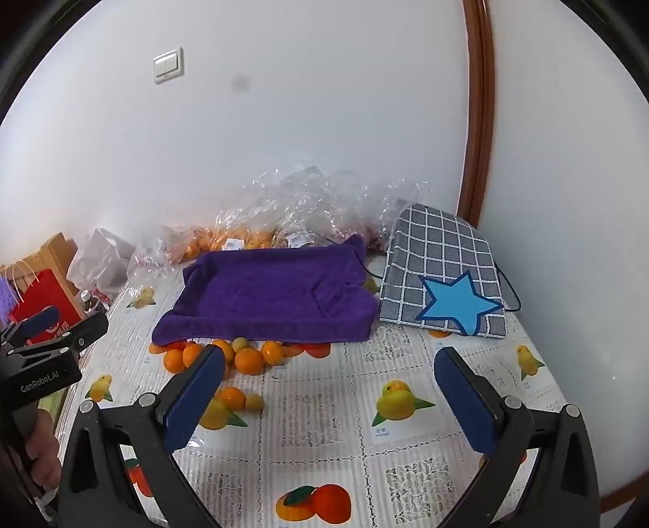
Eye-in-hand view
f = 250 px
What's the camera's distance to the surface at <142, 360> in m?
0.331 m from the camera.
Compare the surface at <450, 319> with the surface at <180, 369>: which one is closer to the camera?
The surface at <180, 369> is closer.
Which of the surface at <371, 102> or the surface at <490, 279> is the shorter distance from the camera?
The surface at <490, 279> is nearer the lens.
Guess how far the surface at <437, 232> is from the lens. Report lengths in m.
Around 0.520 m.
How far from the surface at <437, 232> is the surface at <180, 369> in m?
approx 0.568 m
